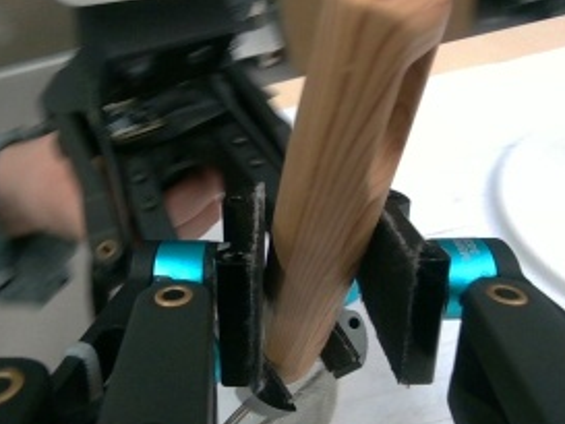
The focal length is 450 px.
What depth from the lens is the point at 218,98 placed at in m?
0.159

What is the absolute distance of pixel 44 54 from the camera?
2361 mm

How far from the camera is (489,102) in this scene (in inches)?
16.44

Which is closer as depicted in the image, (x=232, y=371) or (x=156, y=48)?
(x=232, y=371)

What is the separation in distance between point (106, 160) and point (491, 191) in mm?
284

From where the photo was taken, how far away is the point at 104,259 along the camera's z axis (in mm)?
130

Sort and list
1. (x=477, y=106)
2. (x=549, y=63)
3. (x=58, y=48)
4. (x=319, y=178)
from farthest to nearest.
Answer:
(x=58, y=48) > (x=549, y=63) > (x=477, y=106) > (x=319, y=178)

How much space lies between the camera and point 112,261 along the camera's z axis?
12.9 centimetres

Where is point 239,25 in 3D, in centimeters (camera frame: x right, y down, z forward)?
(-1.3, -5.5, 13.1)

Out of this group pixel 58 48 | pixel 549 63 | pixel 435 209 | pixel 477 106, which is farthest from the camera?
pixel 58 48

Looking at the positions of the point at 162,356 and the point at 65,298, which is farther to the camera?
the point at 65,298

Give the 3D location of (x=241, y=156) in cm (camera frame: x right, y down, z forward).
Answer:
(-1.5, -2.0, 15.6)

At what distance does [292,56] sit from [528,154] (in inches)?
62.08

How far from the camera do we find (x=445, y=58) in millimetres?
520

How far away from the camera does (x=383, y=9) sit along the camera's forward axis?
0.205ft

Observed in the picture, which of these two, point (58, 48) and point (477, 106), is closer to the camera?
point (477, 106)

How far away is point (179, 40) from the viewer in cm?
12.2

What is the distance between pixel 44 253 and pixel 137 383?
9.05 inches

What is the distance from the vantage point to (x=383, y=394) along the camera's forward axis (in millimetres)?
241

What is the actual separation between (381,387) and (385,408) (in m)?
0.011

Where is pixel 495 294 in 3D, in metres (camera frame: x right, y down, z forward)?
(0.031, 0.012, 0.067)

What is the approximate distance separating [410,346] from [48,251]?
9.00 inches

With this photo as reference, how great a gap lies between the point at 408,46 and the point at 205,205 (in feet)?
0.457
